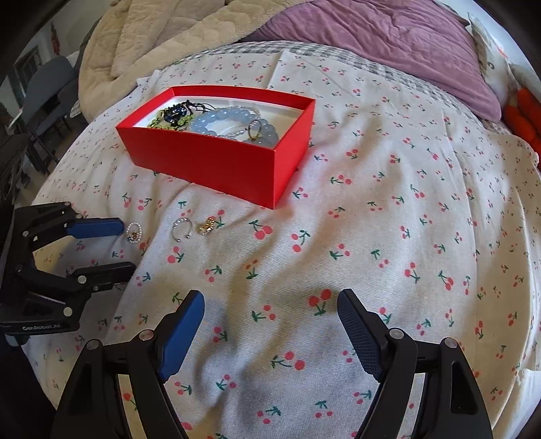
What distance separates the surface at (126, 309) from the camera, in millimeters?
about 117 mm
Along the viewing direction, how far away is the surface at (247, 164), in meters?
about 0.128 m
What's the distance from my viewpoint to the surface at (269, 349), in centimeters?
about 10.9 cm
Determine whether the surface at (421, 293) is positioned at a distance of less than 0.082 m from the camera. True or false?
false
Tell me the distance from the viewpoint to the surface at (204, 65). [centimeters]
about 28.5 cm
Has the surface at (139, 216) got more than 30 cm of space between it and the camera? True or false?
false
